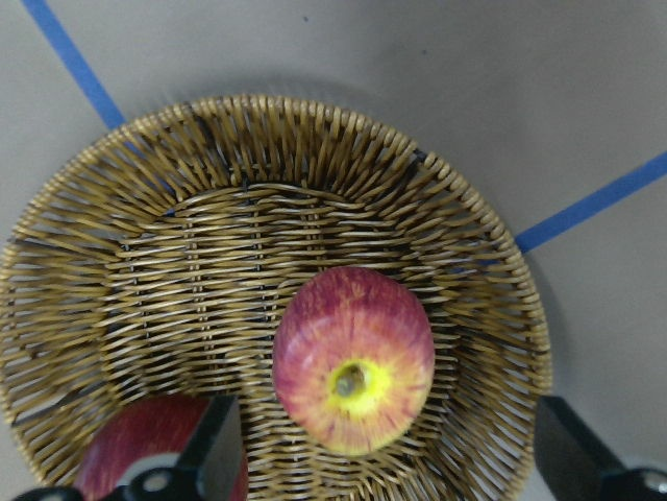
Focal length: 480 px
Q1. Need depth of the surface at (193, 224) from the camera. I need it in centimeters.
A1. around 23cm

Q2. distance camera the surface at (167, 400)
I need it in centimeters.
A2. around 21cm

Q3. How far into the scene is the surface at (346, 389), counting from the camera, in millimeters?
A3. around 176mm

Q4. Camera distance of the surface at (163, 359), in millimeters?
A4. around 239mm

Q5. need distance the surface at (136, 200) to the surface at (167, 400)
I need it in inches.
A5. around 4in

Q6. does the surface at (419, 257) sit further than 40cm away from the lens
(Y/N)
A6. N

